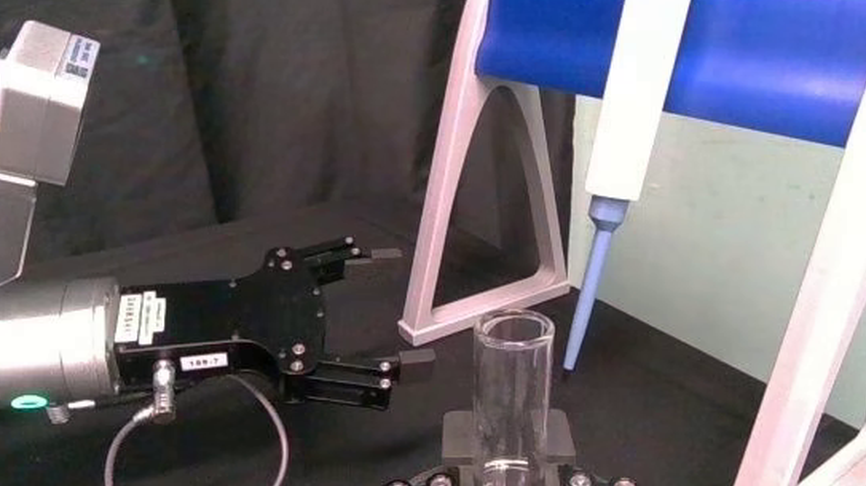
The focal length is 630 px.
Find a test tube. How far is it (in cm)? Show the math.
Location: (512, 360)
Edge pixels: (473, 432), (545, 434)
Apparent size = √((545 - 473)² + (434 - 432)²) = 72 px
True size ≈ 1.6 cm
Distance from the camera = focal length × true size / apparent size = 630 × 1.6 / 72 = 14.0 cm
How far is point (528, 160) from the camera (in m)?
0.519
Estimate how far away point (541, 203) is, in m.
0.538
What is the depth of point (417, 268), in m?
0.497
